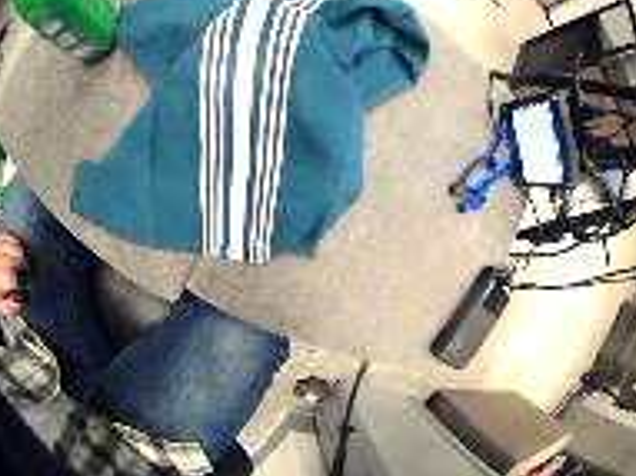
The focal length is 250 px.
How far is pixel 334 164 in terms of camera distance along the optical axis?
0.17 metres

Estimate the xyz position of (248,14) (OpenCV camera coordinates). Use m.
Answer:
(-0.050, -0.134, 0.115)

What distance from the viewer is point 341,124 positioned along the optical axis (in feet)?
0.51

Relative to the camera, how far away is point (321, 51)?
125 mm

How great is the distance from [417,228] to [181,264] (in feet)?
0.85

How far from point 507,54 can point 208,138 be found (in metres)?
1.51

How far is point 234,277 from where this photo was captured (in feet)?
0.83

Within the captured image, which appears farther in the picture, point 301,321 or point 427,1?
point 427,1

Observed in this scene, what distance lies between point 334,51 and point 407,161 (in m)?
0.16

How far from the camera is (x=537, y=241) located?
308 millimetres

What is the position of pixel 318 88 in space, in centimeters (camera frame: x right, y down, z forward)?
(-0.2, -9.4, 14.1)

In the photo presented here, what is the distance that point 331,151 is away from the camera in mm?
161

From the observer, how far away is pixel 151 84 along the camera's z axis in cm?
18.7

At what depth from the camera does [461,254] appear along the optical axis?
0.31 m

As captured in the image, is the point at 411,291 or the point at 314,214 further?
the point at 411,291

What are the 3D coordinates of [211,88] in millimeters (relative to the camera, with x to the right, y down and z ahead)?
(-78, -98, 148)

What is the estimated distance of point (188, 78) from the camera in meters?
0.14

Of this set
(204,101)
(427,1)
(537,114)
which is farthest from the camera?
(427,1)

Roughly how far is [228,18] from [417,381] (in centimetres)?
143.4

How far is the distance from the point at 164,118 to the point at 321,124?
126mm

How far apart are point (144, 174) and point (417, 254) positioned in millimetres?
297

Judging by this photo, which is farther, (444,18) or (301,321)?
(444,18)

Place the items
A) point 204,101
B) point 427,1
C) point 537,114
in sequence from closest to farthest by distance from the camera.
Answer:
point 204,101 < point 537,114 < point 427,1
